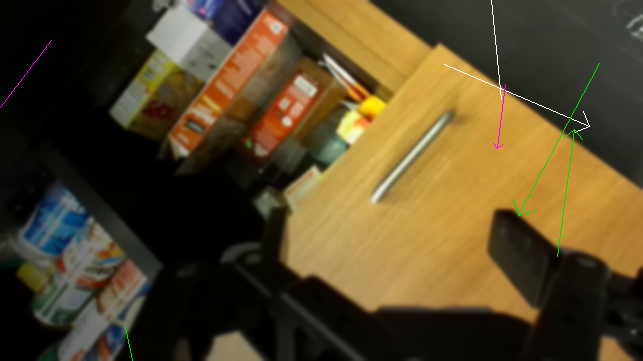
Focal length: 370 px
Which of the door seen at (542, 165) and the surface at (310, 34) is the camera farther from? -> surface at (310, 34)
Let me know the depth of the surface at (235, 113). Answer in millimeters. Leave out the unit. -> 515
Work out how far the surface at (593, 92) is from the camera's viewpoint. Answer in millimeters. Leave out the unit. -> 575
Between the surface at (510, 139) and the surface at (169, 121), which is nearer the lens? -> surface at (510, 139)
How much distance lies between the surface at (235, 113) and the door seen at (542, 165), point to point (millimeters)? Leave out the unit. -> 377
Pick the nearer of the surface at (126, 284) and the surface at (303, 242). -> surface at (303, 242)
